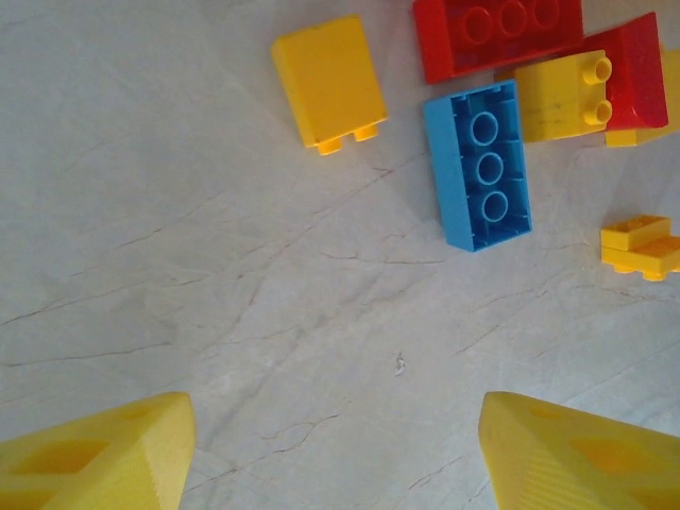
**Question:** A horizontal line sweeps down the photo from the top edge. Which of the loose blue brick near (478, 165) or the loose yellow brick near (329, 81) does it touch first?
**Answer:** the loose yellow brick

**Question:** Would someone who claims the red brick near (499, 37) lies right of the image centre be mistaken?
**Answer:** no

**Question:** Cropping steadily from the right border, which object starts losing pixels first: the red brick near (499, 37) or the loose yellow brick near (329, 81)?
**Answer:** the red brick

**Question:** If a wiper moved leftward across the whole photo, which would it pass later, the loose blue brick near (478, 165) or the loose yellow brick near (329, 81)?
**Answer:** the loose yellow brick

